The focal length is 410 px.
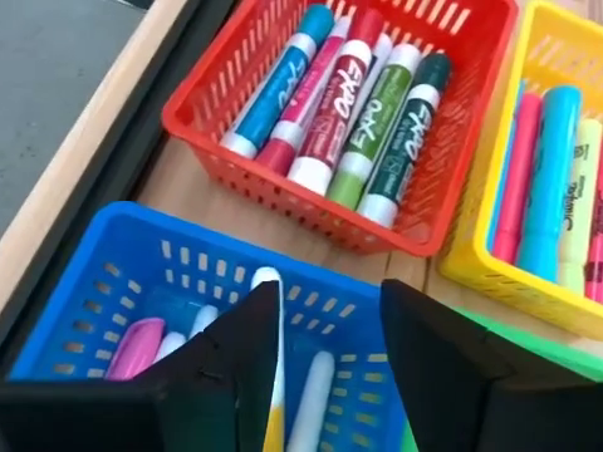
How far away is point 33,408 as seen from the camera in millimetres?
35

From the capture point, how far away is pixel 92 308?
0.14 metres

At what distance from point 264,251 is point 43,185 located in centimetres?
12.0

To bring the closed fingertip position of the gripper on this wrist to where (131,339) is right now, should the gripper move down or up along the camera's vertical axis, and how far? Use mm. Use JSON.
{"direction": "down", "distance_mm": 25}

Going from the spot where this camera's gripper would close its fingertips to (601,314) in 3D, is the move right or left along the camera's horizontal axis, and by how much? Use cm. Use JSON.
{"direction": "right", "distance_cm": 10.4}

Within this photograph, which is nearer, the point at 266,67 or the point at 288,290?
the point at 288,290

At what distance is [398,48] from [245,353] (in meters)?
0.21

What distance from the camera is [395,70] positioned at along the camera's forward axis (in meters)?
0.22

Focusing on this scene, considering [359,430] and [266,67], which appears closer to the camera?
[359,430]

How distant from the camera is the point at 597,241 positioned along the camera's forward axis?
21.1 centimetres

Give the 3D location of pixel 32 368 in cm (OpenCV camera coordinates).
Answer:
(-7.5, 4.0, 11.1)

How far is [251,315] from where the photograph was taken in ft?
0.27

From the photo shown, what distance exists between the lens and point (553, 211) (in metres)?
0.19

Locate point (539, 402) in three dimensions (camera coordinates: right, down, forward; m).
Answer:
(0.029, 0.021, 0.049)

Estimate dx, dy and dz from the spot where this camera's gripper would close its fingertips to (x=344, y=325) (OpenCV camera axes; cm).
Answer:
(0.8, 2.0, 5.3)

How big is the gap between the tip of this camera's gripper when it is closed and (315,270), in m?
0.03

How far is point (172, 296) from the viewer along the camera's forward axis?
0.18m

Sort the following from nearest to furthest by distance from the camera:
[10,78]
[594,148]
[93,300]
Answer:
[93,300] < [594,148] < [10,78]

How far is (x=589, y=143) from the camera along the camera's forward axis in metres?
0.23

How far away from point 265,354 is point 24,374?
0.08 m

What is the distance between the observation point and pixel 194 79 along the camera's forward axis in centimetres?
15.3

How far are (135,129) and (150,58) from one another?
1.90 inches

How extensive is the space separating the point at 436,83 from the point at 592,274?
12.6cm

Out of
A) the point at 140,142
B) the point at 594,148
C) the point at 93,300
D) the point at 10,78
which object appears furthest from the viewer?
the point at 10,78

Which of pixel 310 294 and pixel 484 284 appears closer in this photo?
pixel 310 294

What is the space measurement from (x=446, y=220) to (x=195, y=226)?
0.09 m

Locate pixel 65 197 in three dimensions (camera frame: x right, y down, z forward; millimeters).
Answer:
(-107, -13, 183)
